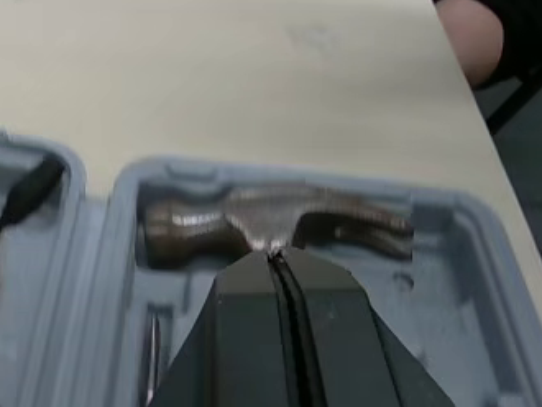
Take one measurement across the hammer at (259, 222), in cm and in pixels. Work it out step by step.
True span: about 8.0 cm
Endpoints: (145, 226), (406, 219)
Span in the image = sqrt((406 - 145)^2 + (226 - 219)^2) = 261 px
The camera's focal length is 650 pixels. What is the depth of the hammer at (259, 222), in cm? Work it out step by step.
Distance from the camera = focal length * true span / span in the image = 650 * 8.0 / 261 = 19.9 cm
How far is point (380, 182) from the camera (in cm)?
20.4
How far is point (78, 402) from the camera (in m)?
0.14
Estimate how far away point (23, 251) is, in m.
0.17
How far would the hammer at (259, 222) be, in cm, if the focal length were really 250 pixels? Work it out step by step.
Distance from the camera = focal length * true span / span in the image = 250 * 8.0 / 261 = 7.7 cm
